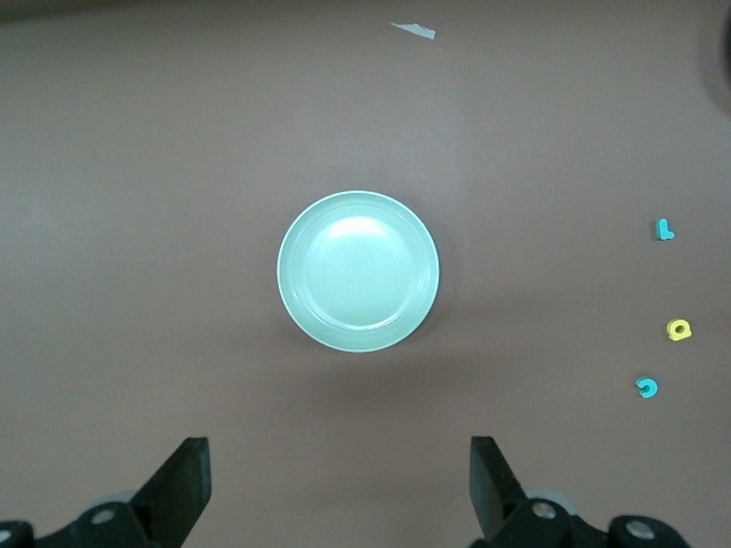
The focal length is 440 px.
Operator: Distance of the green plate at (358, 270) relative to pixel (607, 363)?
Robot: 34.1 cm
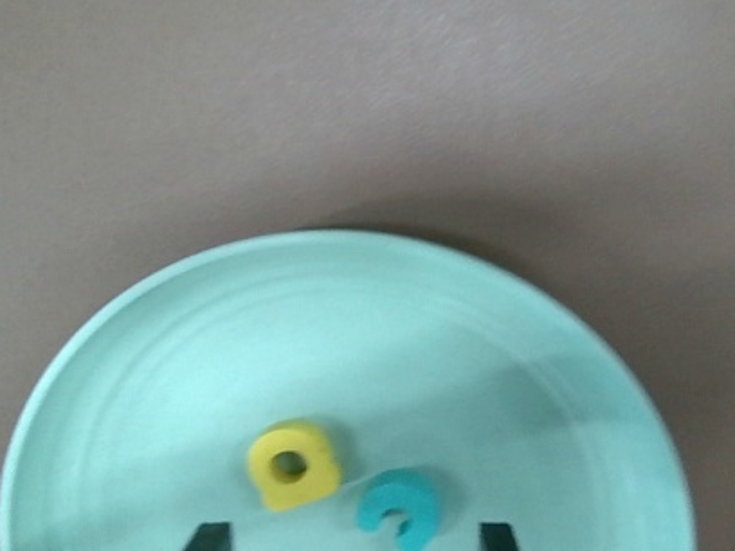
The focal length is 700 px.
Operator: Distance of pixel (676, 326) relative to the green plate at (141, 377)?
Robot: 15.3 cm
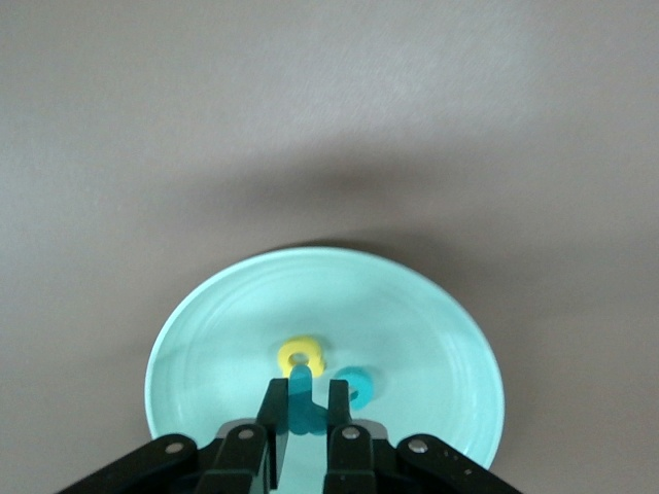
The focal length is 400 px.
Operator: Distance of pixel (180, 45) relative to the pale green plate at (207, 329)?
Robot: 14.5 cm
